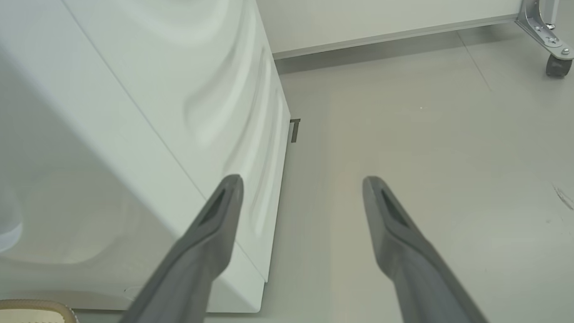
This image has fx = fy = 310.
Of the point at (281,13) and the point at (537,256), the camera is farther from the point at (281,13).
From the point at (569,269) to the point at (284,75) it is 72 cm.
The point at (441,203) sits 49 cm from the camera.
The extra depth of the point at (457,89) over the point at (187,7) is 36 cm.
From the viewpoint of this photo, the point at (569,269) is 38 cm away.
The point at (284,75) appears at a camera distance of 87 cm.
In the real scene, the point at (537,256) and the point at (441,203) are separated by 14 cm, point to point.
